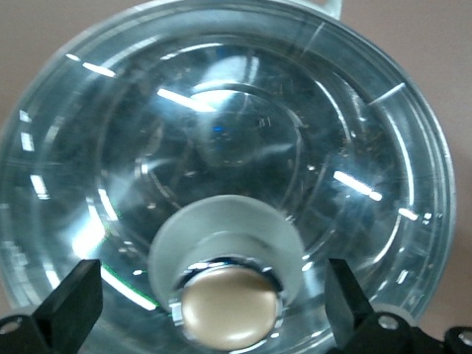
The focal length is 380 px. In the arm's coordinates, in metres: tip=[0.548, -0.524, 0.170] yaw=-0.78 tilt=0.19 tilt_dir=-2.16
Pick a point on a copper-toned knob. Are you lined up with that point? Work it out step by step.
Copper-toned knob: at (227, 309)
Going straight down, the gripper lands at: (214, 267)
Error right in the image ~ 0.005 m
Error up in the image ~ -0.004 m
Image right, in the arm's axes = (cos(yaw), sin(yaw)) = (cos(-0.78), sin(-0.78)) = (0.711, -0.703)
Image up, in the arm's axes = (-sin(yaw), cos(yaw)) = (0.703, 0.711)
Move = error right * image right + error up * image up = 0.005 * (0.711, -0.703) + (-0.004) * (0.703, 0.711) = (0.001, -0.006) m
Target = tip + move = (0.548, -0.524) + (0.001, -0.006) = (0.549, -0.530) m
Length of the move = sqrt(0.001**2 + (-0.006)**2) = 0.006 m
Lined up (within 0.02 m)? 0.006 < 0.02, so yes
